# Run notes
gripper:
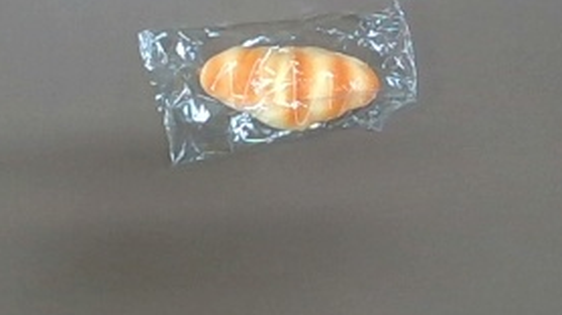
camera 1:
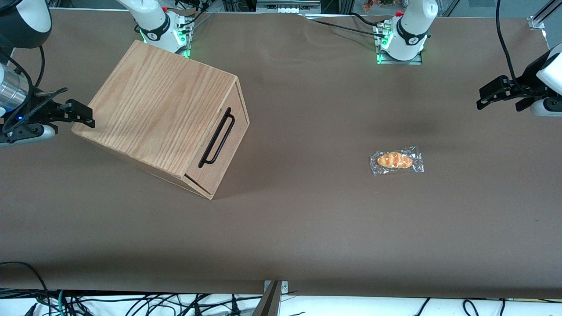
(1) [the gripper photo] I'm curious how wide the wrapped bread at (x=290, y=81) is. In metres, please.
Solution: 0.063 metres
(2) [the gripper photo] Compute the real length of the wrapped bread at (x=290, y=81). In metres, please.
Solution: 0.136 metres
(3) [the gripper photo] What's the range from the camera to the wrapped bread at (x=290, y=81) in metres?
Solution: 0.593 metres
